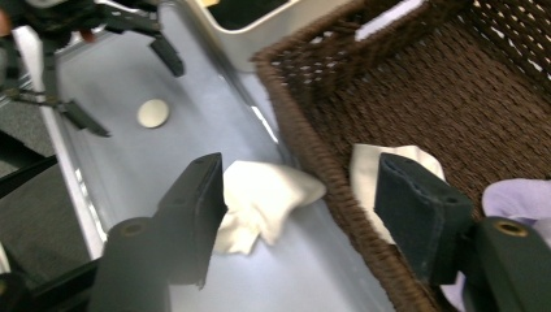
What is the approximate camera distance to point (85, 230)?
11.37 inches

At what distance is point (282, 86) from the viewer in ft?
0.605

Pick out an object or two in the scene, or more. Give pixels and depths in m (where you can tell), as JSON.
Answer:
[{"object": "white cloth", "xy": [367, 169], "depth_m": 0.257}, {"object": "basket", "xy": [312, 117]}]

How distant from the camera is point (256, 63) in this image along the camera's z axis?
0.622 feet

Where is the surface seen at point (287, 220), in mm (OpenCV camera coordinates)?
(13, 63, 272)

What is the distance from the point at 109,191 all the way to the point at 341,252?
0.245 meters

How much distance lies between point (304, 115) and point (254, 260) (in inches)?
6.04

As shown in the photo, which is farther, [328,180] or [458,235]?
[328,180]

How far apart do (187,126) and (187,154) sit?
0.105ft

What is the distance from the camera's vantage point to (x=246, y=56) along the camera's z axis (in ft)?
0.967

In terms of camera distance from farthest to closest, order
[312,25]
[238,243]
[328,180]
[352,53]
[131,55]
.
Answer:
[131,55], [238,243], [352,53], [312,25], [328,180]

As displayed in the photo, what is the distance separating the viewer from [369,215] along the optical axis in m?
0.246

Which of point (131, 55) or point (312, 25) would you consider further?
point (131, 55)

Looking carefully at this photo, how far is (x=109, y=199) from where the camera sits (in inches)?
11.67

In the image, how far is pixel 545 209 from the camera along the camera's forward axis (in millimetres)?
247

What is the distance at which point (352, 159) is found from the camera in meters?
0.275

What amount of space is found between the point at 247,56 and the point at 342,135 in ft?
0.422

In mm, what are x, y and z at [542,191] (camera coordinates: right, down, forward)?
(239, 32, 251)
